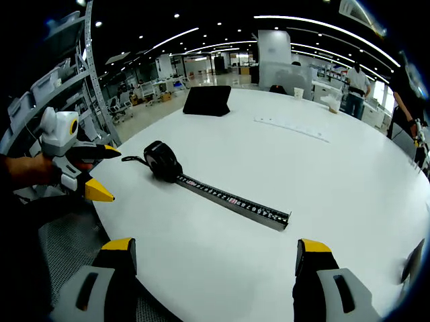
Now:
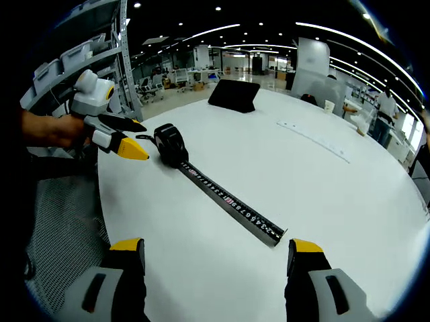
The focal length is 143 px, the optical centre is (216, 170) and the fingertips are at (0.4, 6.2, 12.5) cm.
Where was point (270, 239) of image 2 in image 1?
[278, 224]
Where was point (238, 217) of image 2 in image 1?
[244, 213]
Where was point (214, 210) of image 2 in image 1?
[220, 212]
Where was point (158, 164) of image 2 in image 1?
[153, 182]
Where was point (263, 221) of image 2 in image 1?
[268, 211]
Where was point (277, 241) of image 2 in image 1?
[286, 224]
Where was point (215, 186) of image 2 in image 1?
[216, 191]
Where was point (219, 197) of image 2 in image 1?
[223, 200]
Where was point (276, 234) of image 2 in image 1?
[282, 219]
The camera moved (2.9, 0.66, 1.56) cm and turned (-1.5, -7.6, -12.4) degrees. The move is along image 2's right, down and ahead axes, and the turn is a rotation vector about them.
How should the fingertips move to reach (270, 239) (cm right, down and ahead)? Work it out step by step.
In image 1: (278, 224)
Lens distortion: large, but it mostly cancels out here
Corrected for the turn = (278, 224) rotated by (1.5, 7.6, 12.4) degrees = (287, 238)
Shift in x = 287 - 270 = 17 px
Pixels from centre = 287 - 216 = 71 px
Depth = (focal length × move right - pixels from centre × move ahead) / shift = (143 × 2.9 - 71 × 1.56) / 17 = (414.7 - 110.76) / 17 = 303.94 / 17 = 17.9 cm
Right of the camera ≈ 7.8 cm
Down from the camera ≈ 10.0 cm
From the fingertips = (right, down, depth) - fingertips = (7.8, 10.0, 17.9) - (0.4, 6.2, 12.5) = (7.4, 3.8, 5.4) cm
Would the fingertips close on that exact spot? no
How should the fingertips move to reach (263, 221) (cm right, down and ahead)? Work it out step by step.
In image 1: (268, 211)
Lens distortion: small
Corrected for the turn = (268, 211) rotated by (1.5, 7.6, 12.4) degrees = (280, 222)
Shift in x = 280 - 263 = 17 px
Pixels from centre = 280 - 216 = 64 px
Depth = (focal length × move right - pixels from centre × move ahead) / shift = (143 × 2.9 - 64 × 1.56) / 17 = (414.7 - 99.84) / 17 = 314.86 / 17 = 18.5 cm
Right of the camera ≈ 6.7 cm
Down from the camera ≈ 7.2 cm
From the fingertips = (right, down, depth) - fingertips = (6.7, 7.2, 18.5) - (0.4, 6.2, 12.5) = (6.3, 1.0, 6.0) cm
Would the fingertips close on that exact spot? no
